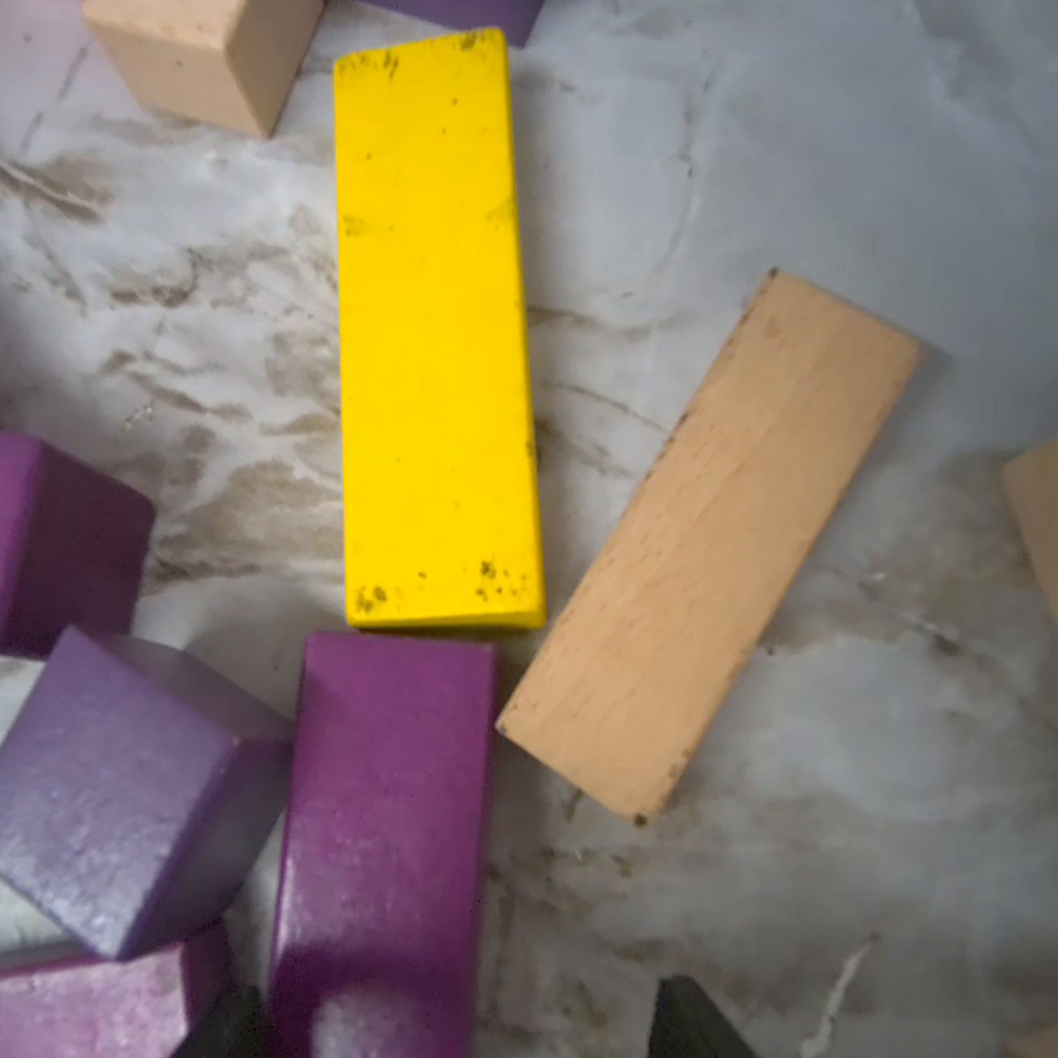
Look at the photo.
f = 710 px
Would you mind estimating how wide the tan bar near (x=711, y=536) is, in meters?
Something like 0.024 meters.
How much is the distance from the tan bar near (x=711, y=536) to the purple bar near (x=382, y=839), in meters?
I get 0.061 meters.
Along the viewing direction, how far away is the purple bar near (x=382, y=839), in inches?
Estimated at 4.0 inches.
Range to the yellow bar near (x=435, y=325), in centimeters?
Roughly 10.9 centimeters from the viewpoint.
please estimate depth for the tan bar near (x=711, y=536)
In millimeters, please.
Around 99 millimeters.
